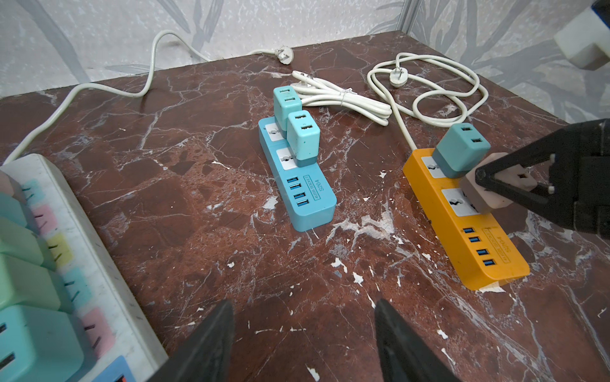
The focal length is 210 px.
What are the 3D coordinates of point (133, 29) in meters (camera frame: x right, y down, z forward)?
(-0.317, -0.278, 0.398)

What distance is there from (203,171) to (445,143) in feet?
0.988

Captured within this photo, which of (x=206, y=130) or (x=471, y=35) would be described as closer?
(x=206, y=130)

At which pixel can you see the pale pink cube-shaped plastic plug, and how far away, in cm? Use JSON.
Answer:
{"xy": [486, 204], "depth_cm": 21.3}

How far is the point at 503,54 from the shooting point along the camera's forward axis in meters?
0.496

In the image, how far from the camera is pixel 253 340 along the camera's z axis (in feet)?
0.592

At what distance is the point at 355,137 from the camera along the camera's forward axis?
341mm

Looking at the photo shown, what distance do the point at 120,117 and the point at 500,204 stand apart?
0.508 m

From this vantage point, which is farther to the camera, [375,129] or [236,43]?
[236,43]

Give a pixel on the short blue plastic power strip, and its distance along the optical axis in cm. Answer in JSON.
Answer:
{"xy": [306, 198], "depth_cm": 23.0}

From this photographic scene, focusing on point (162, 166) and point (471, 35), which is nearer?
point (162, 166)

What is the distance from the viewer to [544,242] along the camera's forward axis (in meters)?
0.250

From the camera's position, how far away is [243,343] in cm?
17.9

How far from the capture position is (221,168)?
287mm

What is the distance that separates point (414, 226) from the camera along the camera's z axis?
0.830 feet

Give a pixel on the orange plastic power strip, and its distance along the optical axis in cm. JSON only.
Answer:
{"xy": [469, 237], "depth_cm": 21.3}

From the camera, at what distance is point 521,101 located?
438mm

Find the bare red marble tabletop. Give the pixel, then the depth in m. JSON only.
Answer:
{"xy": [198, 215], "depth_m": 0.245}

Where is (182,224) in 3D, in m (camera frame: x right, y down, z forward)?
(-0.135, 0.036, 0.238)

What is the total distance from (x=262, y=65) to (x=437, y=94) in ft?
1.178

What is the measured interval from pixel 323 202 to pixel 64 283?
0.739ft
